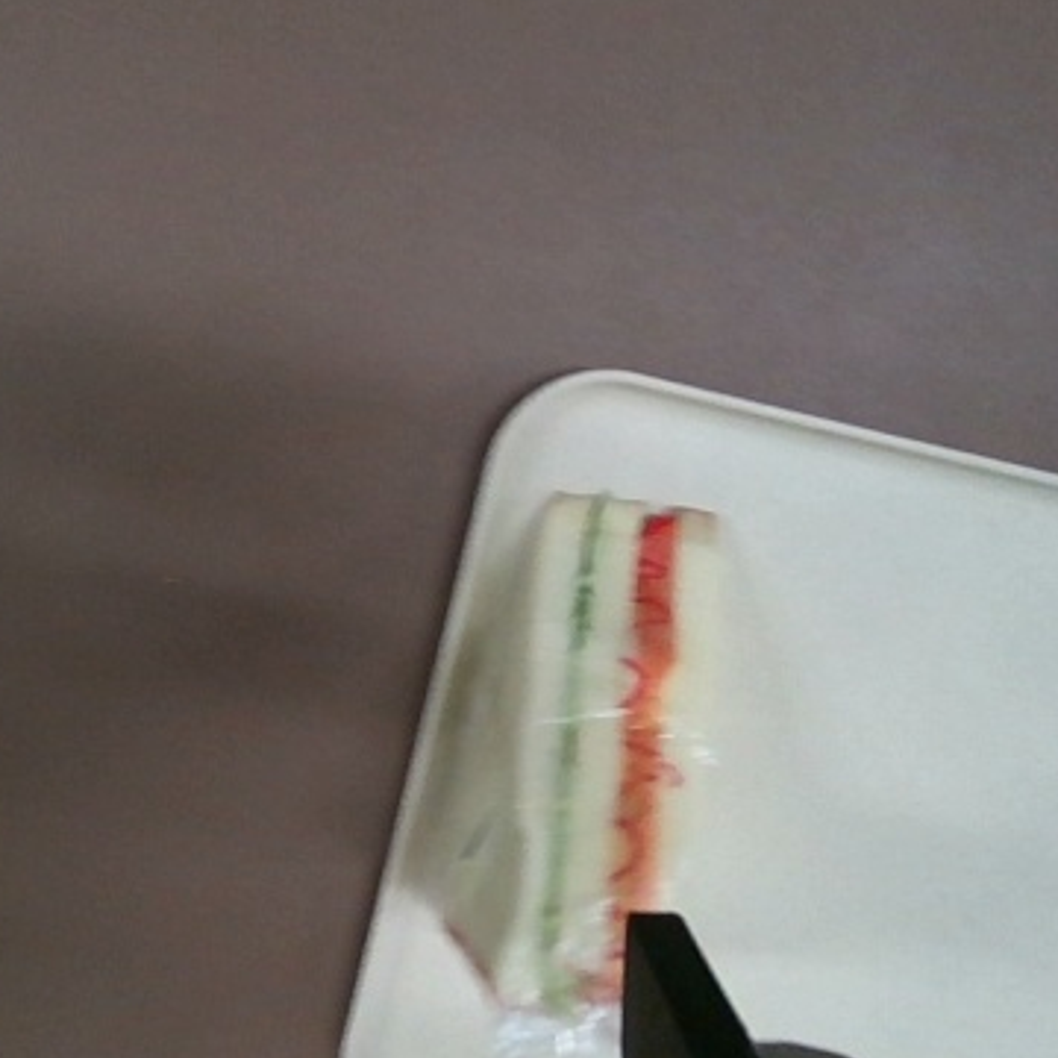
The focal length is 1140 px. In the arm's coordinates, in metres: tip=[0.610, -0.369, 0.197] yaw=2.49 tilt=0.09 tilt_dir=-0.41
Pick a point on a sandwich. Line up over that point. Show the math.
Sandwich: pixel (592, 742)
Spot straight below the gripper: (397, 612)
Gap right in the image ≈ 0.052 m
Gap up in the image ≈ -0.012 m
Image right, in the arm's axes = (cos(yaw), sin(yaw)) = (cos(2.49), sin(2.49)) = (-0.795, 0.606)
Image up, in the arm's axes = (-sin(yaw), cos(yaw)) = (-0.606, -0.795)
Move = gap right · image right + gap up · image up = 0.052 · (-0.795, 0.606) + (-0.012) · (-0.606, -0.795) = (-0.034, 0.041) m
New position = tip + move = (0.610, -0.369) + (-0.034, 0.041) = (0.576, -0.328) m
Length of the move = √((-0.034)² + 0.041²) = 0.053 m
Already lined up (within 0.02 m)? 0.053 ≥ 0.02, so no
